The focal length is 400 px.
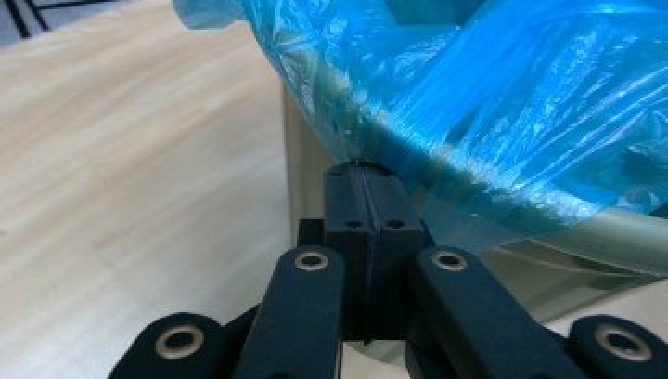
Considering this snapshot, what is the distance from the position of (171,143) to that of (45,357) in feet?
0.571

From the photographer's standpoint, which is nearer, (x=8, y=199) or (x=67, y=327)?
(x=67, y=327)

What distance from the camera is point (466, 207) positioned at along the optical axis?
0.107 metres

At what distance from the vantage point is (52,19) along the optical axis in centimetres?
132.8

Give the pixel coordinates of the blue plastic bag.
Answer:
[483,80]

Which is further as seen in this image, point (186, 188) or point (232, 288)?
point (186, 188)

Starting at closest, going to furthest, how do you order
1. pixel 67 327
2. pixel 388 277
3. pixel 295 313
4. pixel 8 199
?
pixel 295 313 → pixel 388 277 → pixel 67 327 → pixel 8 199

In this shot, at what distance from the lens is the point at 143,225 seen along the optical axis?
28.4 cm

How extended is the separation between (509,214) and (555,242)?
0.012 m

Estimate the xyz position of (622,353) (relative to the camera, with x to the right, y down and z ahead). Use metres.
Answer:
(0.040, 0.023, 0.057)

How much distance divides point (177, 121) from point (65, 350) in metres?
0.194

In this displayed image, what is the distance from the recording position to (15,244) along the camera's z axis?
0.262m

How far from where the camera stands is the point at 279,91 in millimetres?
388

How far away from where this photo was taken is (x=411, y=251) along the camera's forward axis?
0.263ft

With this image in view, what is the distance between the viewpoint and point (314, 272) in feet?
0.229

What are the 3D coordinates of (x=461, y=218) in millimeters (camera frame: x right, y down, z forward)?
(35, 8, 112)

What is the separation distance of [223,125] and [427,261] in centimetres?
30.8

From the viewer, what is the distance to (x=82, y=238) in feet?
0.890
